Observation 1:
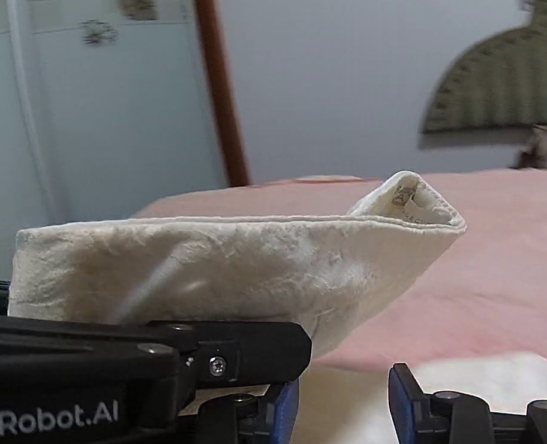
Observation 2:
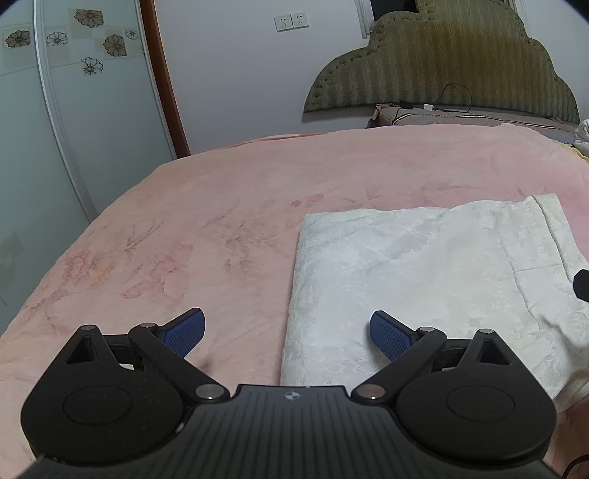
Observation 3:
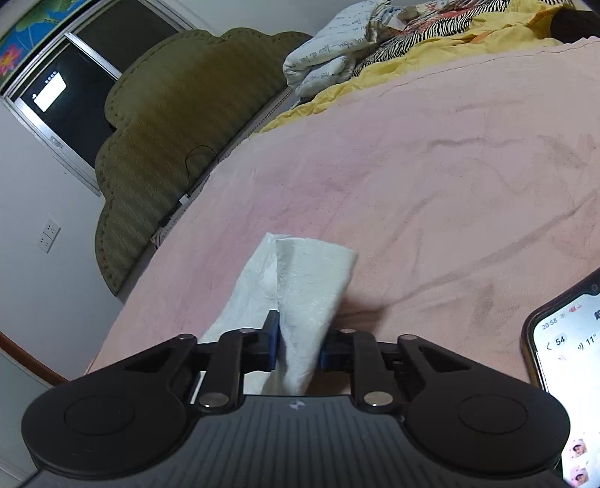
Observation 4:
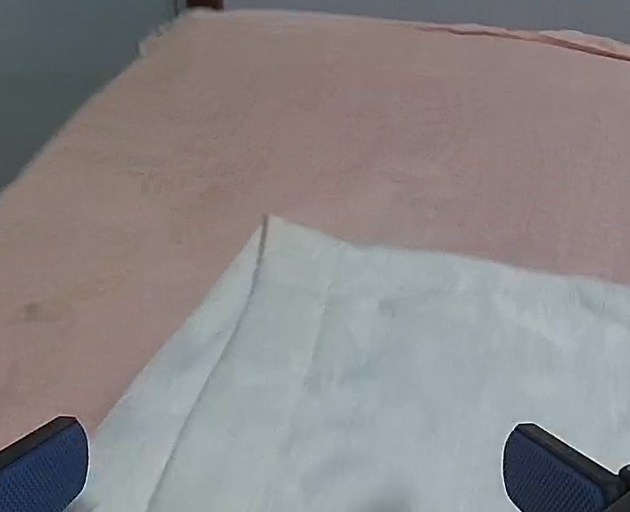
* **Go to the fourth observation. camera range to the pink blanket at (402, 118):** 0.41 m.
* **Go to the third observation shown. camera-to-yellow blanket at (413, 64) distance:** 0.36 m.
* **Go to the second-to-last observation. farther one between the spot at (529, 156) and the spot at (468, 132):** The spot at (468, 132).
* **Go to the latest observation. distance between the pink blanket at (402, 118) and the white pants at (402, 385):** 0.21 m.
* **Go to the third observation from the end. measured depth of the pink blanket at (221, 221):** 0.36 m.
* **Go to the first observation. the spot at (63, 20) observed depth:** 1.08 m.
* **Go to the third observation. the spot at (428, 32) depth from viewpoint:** 0.43 m.
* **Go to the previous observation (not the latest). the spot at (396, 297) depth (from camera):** 0.14 m.
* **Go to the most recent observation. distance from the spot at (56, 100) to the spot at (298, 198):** 0.74 m.
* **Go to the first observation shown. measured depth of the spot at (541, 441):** 0.06 m.
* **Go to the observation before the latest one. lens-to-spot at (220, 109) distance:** 1.40 m.
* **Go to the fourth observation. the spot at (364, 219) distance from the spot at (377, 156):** 0.06 m.
